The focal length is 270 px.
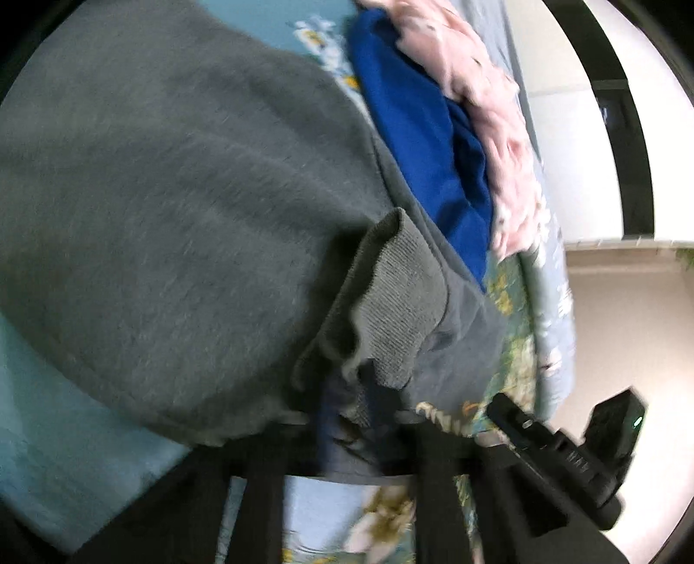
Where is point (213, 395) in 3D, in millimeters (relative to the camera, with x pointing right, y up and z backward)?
(-52, -40, -91)

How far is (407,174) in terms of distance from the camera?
0.198 metres

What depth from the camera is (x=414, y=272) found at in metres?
0.122

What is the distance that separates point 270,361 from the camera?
10.5 centimetres

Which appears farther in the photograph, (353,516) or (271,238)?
(353,516)

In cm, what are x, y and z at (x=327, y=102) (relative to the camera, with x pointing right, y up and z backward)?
(-1.0, 10.7, -12.0)

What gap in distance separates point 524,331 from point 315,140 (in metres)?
0.566

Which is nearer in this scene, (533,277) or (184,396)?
(184,396)

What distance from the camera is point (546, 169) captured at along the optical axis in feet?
3.467

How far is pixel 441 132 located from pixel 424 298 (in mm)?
200

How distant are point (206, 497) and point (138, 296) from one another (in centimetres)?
7.1

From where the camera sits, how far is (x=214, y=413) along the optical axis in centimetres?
9.0

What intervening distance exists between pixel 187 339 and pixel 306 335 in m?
0.051

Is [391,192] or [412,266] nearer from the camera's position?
[412,266]

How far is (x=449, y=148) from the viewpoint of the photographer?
0.754 ft

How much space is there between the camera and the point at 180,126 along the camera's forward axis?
0.079 m

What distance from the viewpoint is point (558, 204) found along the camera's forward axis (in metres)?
1.133
